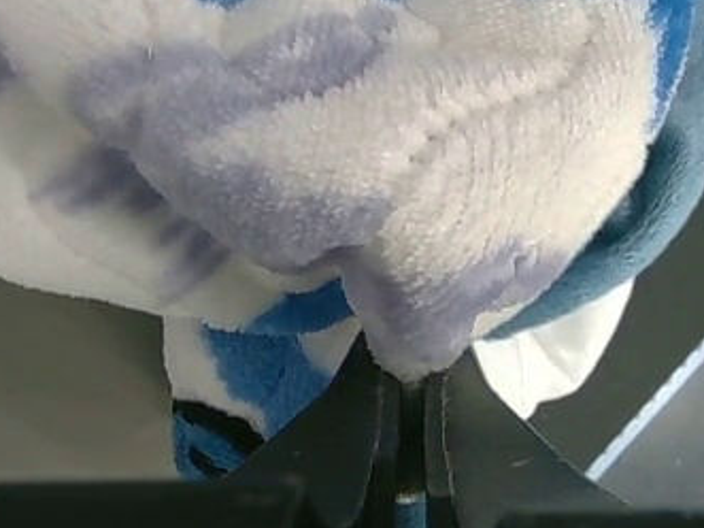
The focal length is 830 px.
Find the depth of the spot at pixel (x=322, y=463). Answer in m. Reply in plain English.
0.086 meters.
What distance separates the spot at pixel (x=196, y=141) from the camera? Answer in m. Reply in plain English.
Maybe 0.098 meters.
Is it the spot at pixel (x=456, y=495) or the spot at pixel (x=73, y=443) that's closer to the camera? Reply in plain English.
That's the spot at pixel (x=456, y=495).
